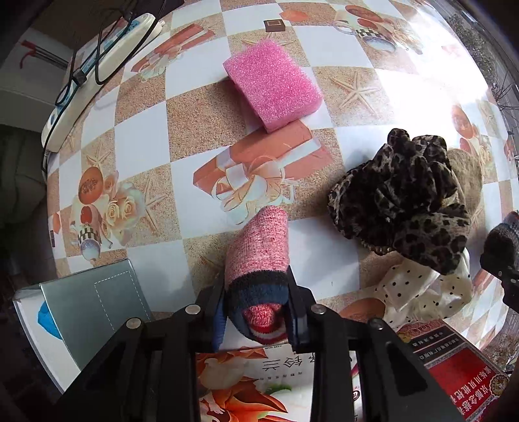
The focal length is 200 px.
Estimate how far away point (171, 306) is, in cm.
15.6
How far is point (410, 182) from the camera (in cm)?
8.2
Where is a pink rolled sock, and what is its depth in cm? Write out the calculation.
Pixel: (259, 260)
Endpoints: (224, 273), (286, 275)
Size in pixels = √((286 − 224)² + (275 − 273)²) = 62 px
Actual size ≈ 2.8 cm
Distance = focal length × actual size / size in pixels = 200 × 2.8 / 62 = 9.0 cm
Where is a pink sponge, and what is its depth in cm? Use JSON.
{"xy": [274, 86], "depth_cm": 11.4}
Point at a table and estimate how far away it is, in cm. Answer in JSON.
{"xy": [156, 136], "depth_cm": 14.8}
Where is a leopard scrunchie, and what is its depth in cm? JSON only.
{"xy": [405, 201], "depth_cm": 8.7}
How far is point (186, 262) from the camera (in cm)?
15.1
